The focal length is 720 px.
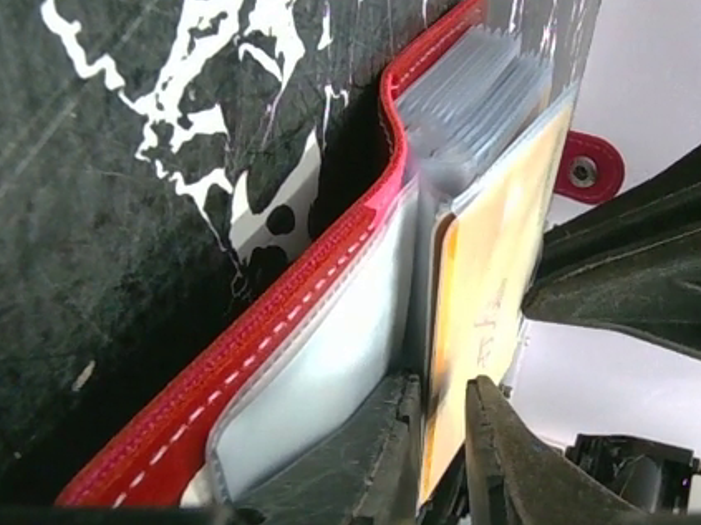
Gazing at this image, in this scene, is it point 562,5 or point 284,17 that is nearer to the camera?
point 284,17

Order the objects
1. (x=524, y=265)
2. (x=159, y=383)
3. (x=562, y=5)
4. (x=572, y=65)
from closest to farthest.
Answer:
1. (x=159, y=383)
2. (x=524, y=265)
3. (x=562, y=5)
4. (x=572, y=65)

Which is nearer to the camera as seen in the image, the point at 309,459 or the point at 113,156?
the point at 113,156

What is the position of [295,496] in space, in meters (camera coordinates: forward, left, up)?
(0.083, 0.006, -0.027)

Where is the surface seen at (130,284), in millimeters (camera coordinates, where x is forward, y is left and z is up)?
(82, 24, -2)

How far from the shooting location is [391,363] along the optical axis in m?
0.135

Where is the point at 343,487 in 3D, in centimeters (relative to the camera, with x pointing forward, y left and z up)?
(8.5, 0.1, -2.7)

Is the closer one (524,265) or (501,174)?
(501,174)

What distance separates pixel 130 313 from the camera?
84 mm

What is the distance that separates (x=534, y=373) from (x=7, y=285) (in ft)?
2.505

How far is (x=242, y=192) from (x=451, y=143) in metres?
0.045

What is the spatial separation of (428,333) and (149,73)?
0.075 meters

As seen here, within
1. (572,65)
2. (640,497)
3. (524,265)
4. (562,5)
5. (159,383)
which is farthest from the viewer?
(572,65)

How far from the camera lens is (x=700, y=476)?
1.387 ft

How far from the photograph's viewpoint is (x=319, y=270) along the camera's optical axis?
0.097m

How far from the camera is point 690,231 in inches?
6.56

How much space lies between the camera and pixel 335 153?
127 mm

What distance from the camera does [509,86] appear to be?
0.491 ft

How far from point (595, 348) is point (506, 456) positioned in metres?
0.679

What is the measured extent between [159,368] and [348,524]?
3.4cm

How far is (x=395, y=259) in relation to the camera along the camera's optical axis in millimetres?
119

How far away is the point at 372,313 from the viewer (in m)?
0.116
